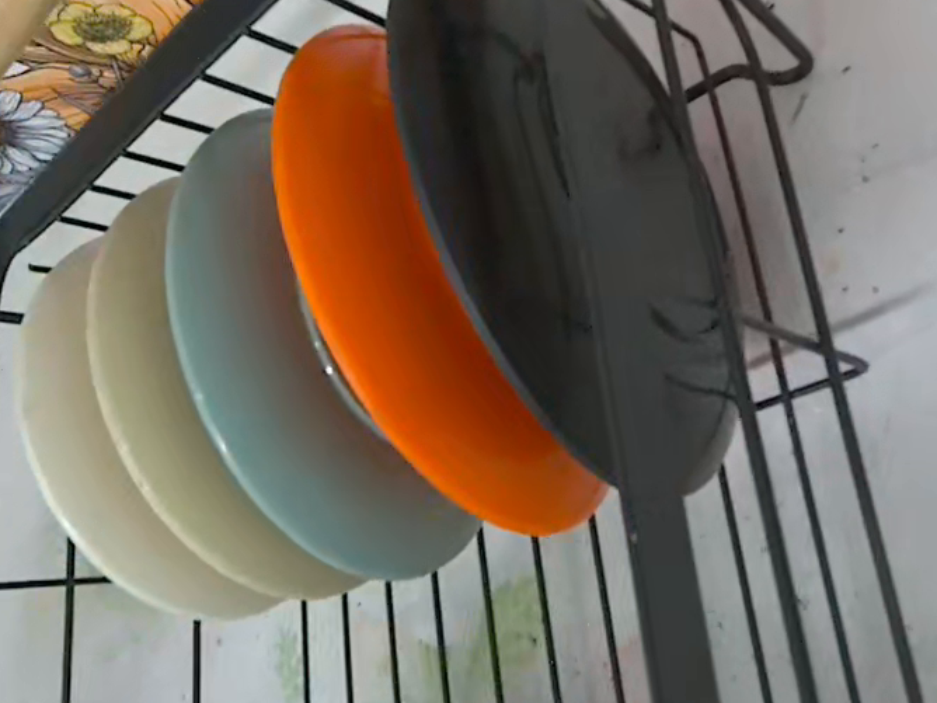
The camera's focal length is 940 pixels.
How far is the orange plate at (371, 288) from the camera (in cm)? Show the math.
Actual span ≈ 11.6 cm
Edges: (292, 64), (521, 533)
Apparent span = √((521 - 292)² + (533 - 64)²) = 522 px
Depth = focal length · actual span / apparent span = 940 · 11.6 / 522 = 20.9 cm
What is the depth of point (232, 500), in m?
0.26
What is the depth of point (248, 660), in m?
0.46
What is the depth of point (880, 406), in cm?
26.6
